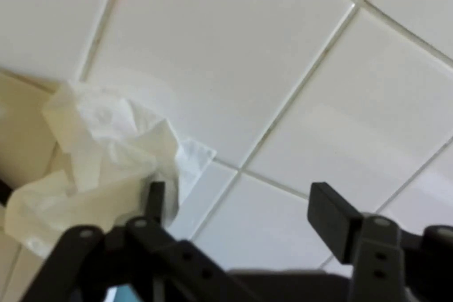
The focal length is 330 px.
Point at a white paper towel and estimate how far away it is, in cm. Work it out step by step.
Pixel: (126, 149)
Edges: (47, 255), (145, 107)
Apparent size = √((145 - 47)² + (255 - 107)²) = 178 px
Physical size ≈ 9.6 cm
Distance from the camera = focal length × physical size / apparent size = 330 × 9.6 / 178 = 17.8 cm
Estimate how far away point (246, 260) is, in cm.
25.9
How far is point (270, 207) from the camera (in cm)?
23.4
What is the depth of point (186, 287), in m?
0.083
